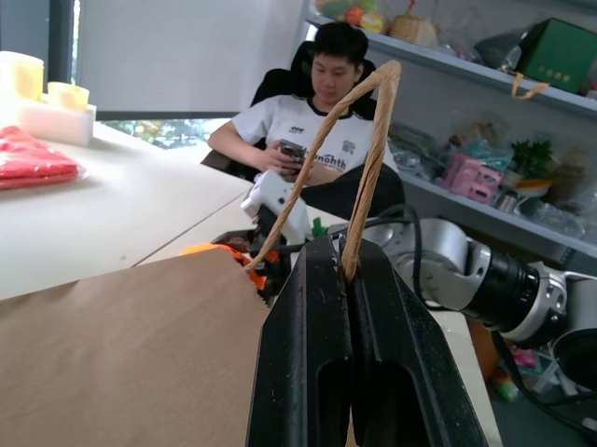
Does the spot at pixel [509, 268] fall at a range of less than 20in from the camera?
Yes.
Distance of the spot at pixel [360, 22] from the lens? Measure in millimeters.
1369mm.
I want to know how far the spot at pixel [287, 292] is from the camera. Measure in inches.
2.9in.
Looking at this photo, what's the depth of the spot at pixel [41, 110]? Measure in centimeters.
59.0cm.
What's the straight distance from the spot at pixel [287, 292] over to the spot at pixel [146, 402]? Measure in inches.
5.3in.
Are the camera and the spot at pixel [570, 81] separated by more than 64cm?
Yes.
